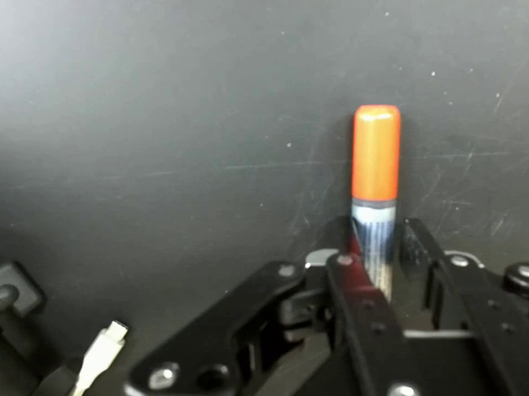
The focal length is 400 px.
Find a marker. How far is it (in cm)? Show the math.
Location: (377, 117)
Endpoints: (352, 200), (395, 202)
Span in the image = √((395 - 352)² + (202 - 200)²) = 43 px
Physical span ≈ 1.8 cm
Depth = focal length · physical span / span in the image = 400 · 1.8 / 43 = 16.7 cm
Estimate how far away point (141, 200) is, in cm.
17.2
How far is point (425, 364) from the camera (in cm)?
8.5
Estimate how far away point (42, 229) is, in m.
0.173
